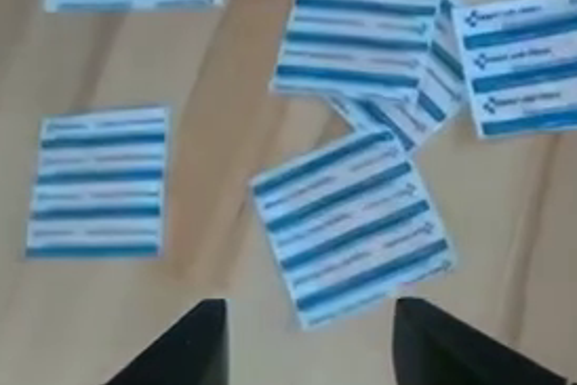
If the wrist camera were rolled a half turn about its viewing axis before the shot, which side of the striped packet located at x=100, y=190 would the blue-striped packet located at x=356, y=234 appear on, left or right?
Left
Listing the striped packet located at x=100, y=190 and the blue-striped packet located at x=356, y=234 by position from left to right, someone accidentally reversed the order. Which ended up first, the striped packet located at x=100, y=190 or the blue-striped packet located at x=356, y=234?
The blue-striped packet
